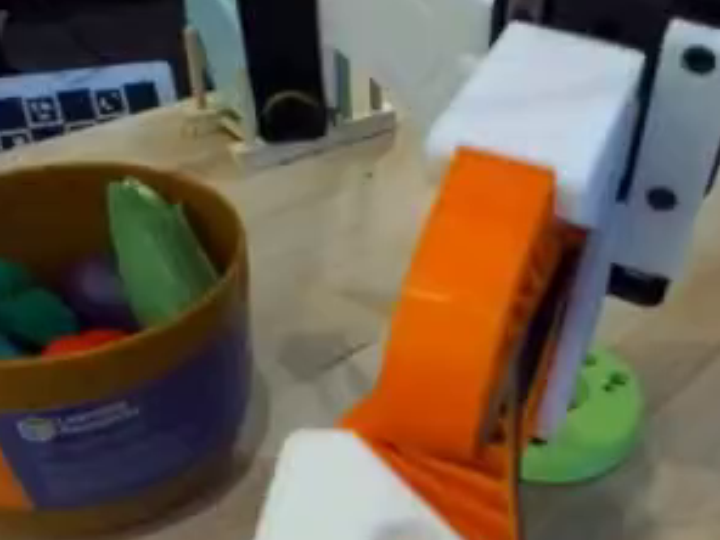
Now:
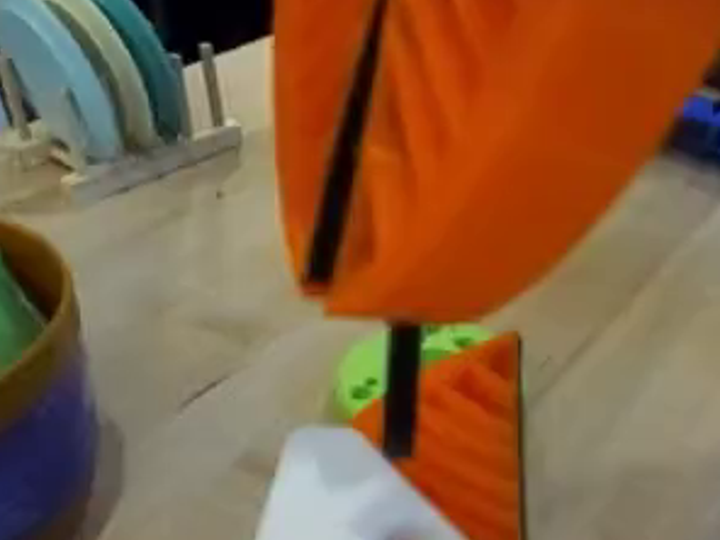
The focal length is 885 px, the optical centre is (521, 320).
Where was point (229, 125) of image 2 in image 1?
[386, 109]
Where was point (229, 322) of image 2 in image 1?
[372, 294]
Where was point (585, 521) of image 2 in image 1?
[700, 525]
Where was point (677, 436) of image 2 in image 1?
out of view
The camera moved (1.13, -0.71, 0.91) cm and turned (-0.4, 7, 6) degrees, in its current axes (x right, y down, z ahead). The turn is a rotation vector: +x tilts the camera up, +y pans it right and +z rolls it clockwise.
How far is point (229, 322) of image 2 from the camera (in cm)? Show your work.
Same point in image 1: (372, 294)
Lens distortion: small
Corrected for the turn = (372, 294) rotated by (0.4, -7, -6) degrees = (256, 309)
Parallax in x = 256 - 229 = 27 px
Pixels from centre = 256 - 521 = -265 px
Depth = (focal length × move right - pixels from centre × move ahead) / parallax = (885 × 1.13 - (-265) × 0.91) / 27 = (1000.05 - (-241.15)) / 27 = 1241.2 / 27 = 46.0 cm
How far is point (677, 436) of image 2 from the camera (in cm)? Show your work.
Same point in image 1: out of view, so can't triangulate
Estimated depth ≈ 41.9 cm
